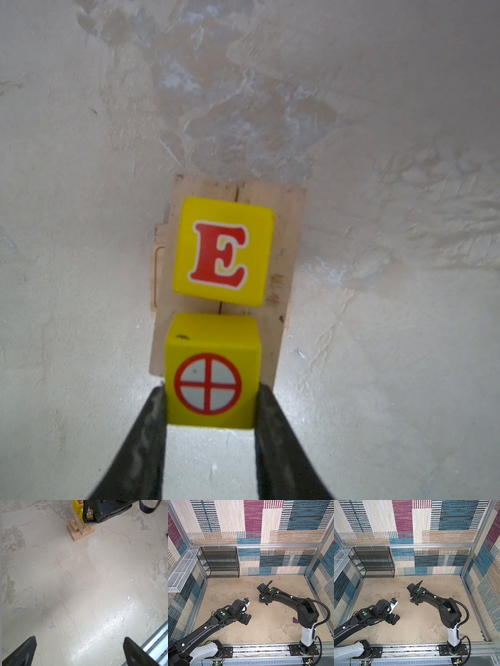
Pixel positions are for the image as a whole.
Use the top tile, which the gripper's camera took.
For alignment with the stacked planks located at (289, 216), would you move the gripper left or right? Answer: right
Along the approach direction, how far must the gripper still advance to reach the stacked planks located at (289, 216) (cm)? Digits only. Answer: 3.5
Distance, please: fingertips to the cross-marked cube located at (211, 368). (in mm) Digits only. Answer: 18
